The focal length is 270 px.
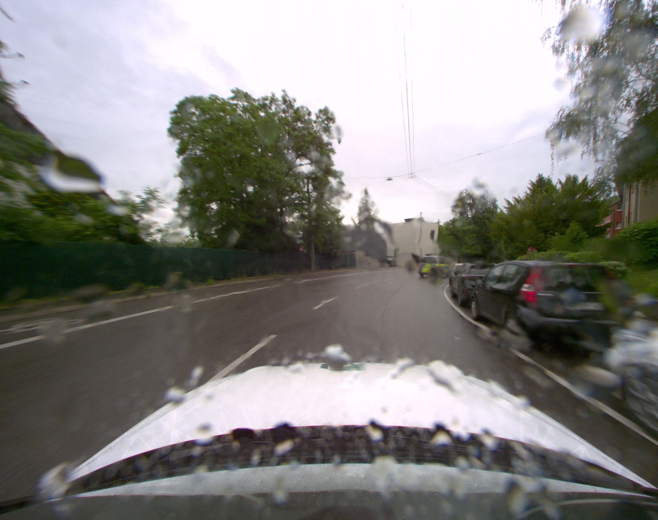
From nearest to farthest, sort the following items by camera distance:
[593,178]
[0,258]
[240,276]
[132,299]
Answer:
[0,258], [132,299], [593,178], [240,276]

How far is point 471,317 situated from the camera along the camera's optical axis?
7.15 m

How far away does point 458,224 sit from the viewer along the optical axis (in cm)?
5421

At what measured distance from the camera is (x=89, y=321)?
6458 mm

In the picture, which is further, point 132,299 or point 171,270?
point 171,270

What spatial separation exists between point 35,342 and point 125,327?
4.39 feet

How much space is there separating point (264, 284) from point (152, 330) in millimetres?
9259

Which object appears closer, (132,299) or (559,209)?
(132,299)

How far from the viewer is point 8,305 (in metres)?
7.52

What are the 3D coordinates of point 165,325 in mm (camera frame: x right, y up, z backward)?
(-3565, -1415, -6117)

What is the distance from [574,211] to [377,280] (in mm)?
15412

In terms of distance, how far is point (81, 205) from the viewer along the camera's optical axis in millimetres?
11215

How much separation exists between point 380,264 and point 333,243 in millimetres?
16791

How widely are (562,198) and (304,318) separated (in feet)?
75.0

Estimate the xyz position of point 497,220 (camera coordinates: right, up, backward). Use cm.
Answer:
(1460, 339, -2300)

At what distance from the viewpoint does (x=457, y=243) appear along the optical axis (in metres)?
52.6

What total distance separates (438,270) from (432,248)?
27794 millimetres

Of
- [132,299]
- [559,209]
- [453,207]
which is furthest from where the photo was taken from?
[453,207]

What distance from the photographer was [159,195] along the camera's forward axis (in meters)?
12.2

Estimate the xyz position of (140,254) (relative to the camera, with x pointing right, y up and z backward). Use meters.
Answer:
(-7.74, 0.22, -11.52)

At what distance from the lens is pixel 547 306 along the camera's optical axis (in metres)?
4.35

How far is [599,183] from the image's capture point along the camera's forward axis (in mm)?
12358

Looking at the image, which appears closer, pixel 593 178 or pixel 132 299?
pixel 132 299
